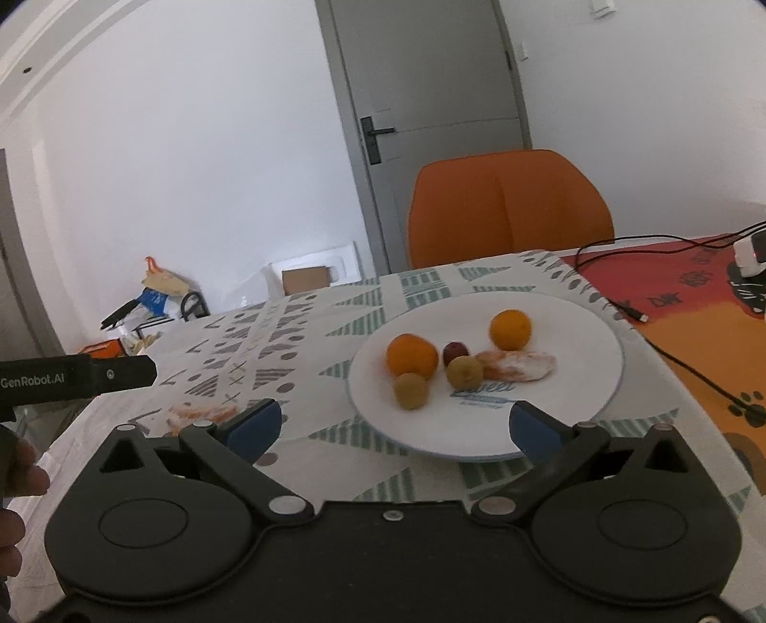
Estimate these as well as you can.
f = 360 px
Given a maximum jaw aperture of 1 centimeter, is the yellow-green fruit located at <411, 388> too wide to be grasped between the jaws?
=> Yes.
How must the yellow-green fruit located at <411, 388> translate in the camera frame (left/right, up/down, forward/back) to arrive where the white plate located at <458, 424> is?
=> 3.3 centimeters to the right / 2.3 centimeters down / 1.9 centimeters back.
